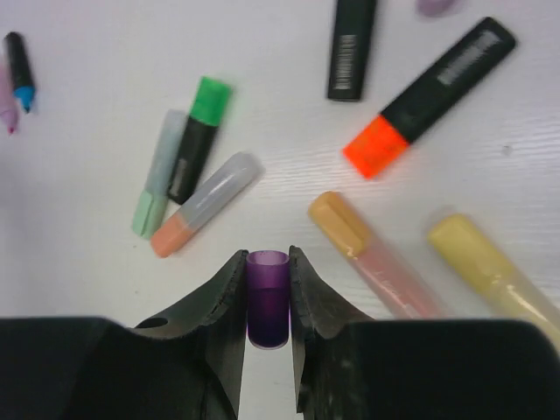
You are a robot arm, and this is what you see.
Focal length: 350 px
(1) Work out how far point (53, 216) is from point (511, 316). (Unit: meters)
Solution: 0.446 meters
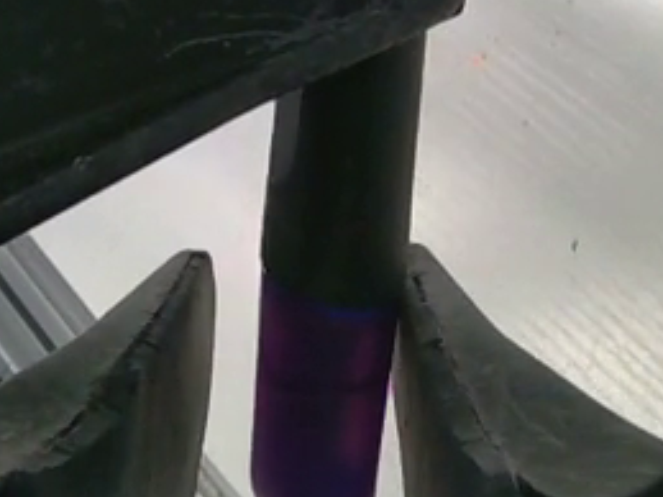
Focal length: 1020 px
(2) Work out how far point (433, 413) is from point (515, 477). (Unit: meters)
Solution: 0.018 meters
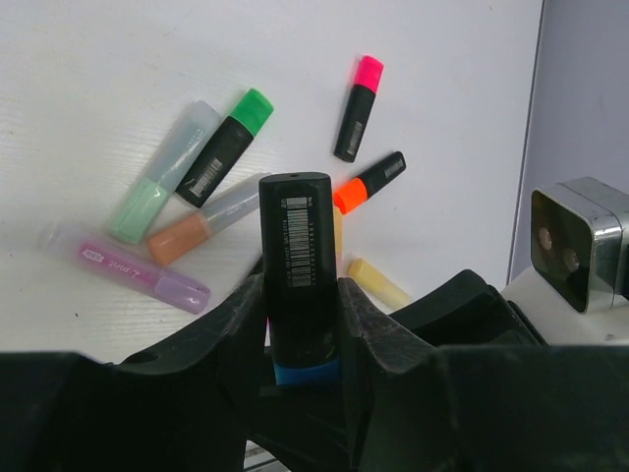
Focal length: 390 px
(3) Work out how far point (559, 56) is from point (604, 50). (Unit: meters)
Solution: 0.064 meters
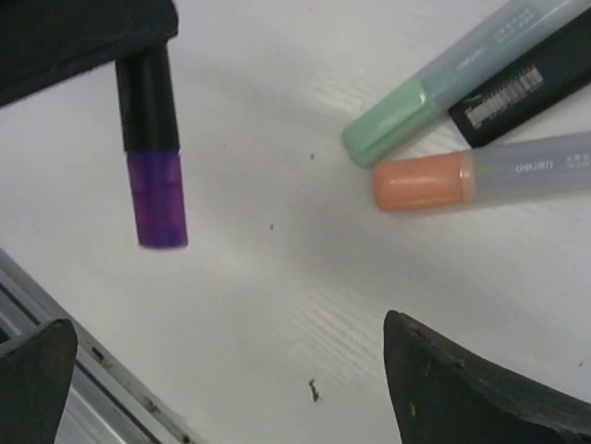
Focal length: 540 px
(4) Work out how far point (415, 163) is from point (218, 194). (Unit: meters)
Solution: 0.121 meters
